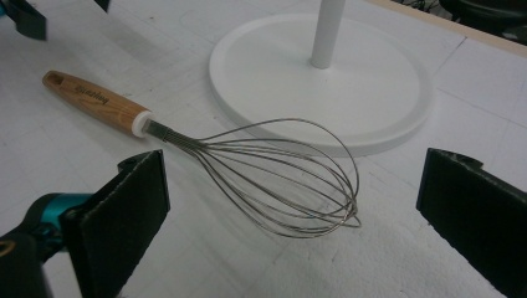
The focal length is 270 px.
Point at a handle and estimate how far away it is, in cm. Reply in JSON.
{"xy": [101, 102], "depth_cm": 19.3}
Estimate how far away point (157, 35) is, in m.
0.297
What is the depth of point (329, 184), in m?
0.175
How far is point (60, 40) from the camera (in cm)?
28.5
